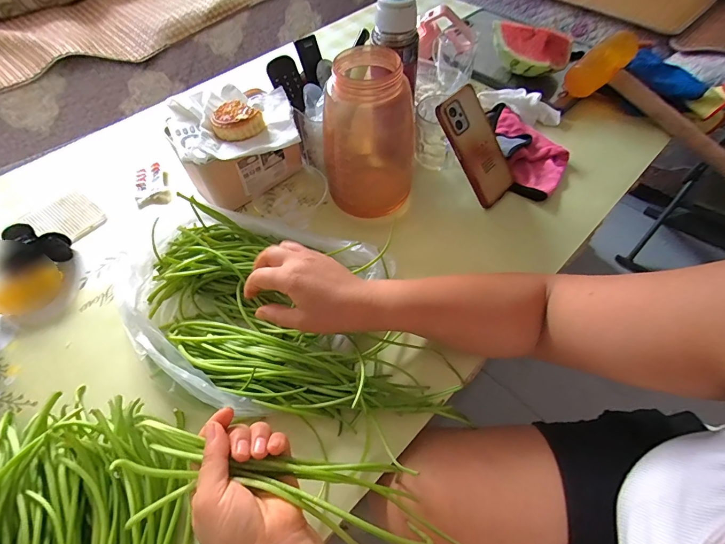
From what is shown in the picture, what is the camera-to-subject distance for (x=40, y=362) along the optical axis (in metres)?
0.428

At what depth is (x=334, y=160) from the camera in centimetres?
46.0

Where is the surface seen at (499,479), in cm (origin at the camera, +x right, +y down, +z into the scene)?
(13.0, 19.7, 34.0)

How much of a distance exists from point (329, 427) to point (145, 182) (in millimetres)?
492

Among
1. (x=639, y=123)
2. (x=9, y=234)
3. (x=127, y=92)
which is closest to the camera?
(x=9, y=234)

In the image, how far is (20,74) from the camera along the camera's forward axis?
901 millimetres

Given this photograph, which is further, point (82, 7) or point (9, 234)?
point (82, 7)

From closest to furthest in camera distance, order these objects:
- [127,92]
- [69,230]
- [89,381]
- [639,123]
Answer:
[89,381] → [69,230] → [639,123] → [127,92]

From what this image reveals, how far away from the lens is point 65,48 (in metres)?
0.928

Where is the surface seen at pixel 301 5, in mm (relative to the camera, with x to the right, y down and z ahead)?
(-218, -950, 1272)

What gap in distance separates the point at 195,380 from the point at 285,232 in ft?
0.708

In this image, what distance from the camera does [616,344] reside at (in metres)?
0.305

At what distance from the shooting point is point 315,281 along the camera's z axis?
1.129 ft

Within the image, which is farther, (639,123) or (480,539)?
(639,123)

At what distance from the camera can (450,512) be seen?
12.83 inches

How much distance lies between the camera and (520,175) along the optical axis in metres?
0.565

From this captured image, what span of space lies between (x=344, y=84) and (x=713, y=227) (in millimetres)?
1094

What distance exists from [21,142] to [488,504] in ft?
4.154

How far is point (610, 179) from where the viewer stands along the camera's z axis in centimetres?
58.5

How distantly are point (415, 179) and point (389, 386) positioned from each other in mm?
329

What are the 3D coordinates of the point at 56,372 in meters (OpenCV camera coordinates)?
(-0.361, 0.119, 0.421)

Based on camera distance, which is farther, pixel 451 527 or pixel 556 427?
pixel 556 427

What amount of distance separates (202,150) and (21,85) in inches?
33.69
